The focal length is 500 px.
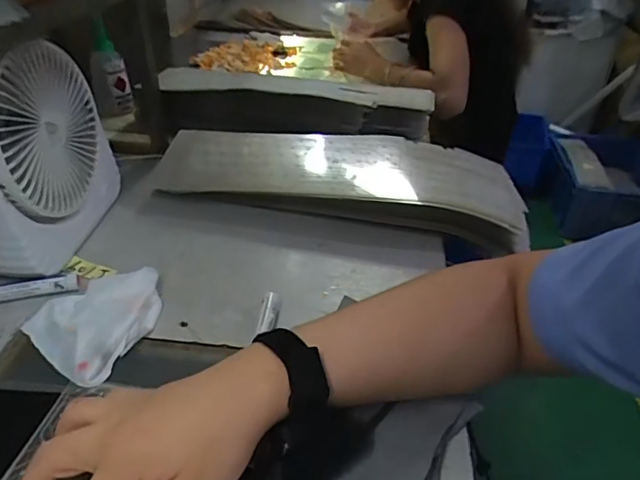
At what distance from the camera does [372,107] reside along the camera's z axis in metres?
0.723

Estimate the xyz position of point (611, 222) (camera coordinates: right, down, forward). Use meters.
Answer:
(1.462, -0.087, 2.510)

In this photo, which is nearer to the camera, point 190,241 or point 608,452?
point 190,241

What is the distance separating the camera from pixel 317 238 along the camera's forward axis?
56.8cm

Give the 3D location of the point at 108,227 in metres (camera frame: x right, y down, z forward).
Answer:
(-0.243, -0.015, 0.576)

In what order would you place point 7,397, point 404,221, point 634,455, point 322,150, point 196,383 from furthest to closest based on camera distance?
point 634,455, point 322,150, point 404,221, point 7,397, point 196,383

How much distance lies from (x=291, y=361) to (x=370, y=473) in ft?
0.309

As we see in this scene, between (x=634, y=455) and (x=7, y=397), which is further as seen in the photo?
(x=634, y=455)

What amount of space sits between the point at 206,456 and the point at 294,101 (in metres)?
0.563

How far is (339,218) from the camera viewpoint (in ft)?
1.907

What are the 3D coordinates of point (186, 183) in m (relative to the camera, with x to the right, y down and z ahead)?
(-0.158, -0.068, 0.593)

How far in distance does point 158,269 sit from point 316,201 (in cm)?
18.6

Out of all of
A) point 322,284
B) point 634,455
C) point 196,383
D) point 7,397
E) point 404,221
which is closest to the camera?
point 196,383

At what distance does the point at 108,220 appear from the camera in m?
0.591

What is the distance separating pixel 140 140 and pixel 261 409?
56.2 cm

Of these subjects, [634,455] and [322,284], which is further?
[634,455]

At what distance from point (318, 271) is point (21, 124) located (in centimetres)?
30.7

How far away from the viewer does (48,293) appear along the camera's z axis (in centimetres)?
47.0

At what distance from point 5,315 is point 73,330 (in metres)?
0.081

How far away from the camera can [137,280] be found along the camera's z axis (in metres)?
0.460

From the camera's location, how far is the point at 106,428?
300 mm

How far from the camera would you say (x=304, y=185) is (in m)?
0.564

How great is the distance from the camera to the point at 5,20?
1.042 feet
